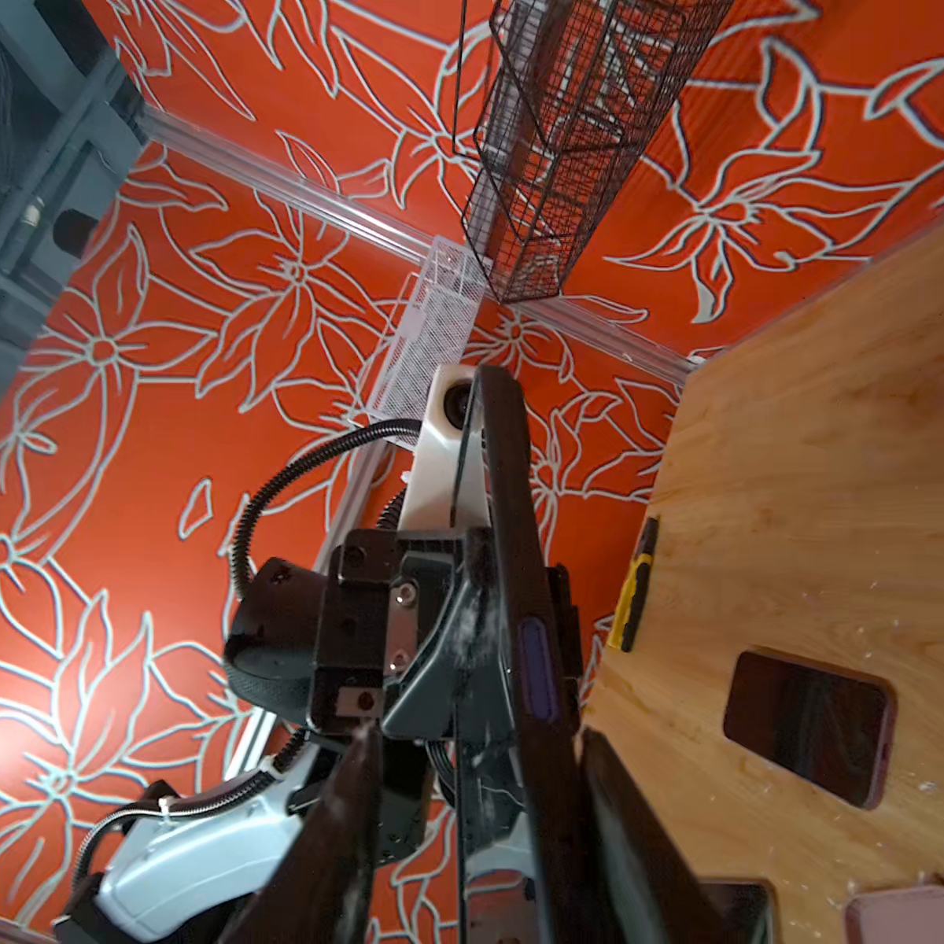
From the look of it, the phone near x=808, y=716 is thirty-eight centimetres from the camera.
Compared with the jaws, the phone near x=808, y=716 is off to the right.
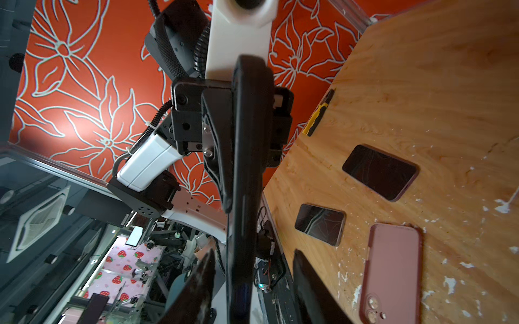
From the look of it, the phone near x=384, y=172 is thirty-six centimetres from the camera.
Compared with the jaws, the phone near x=384, y=172 is off to the right.
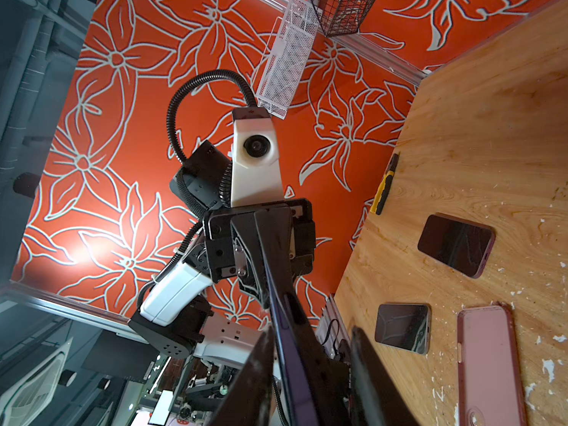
From the look of it, the pink case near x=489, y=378 is thirty centimetres from the camera.
Compared with the jaws, the pink case is off to the right.
